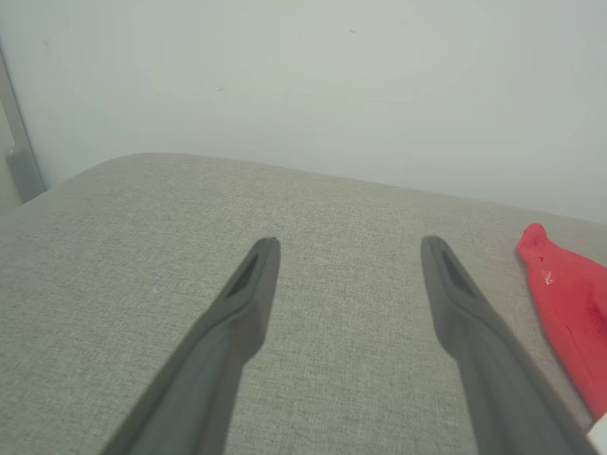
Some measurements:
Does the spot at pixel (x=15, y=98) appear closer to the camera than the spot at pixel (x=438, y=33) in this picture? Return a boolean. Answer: false
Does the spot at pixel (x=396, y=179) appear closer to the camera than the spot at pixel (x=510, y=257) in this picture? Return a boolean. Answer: false
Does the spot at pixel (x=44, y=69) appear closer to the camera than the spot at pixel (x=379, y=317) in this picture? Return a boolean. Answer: false
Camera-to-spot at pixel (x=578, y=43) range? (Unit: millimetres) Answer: 441 mm
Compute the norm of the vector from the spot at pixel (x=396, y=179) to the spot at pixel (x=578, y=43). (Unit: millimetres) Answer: 336 mm
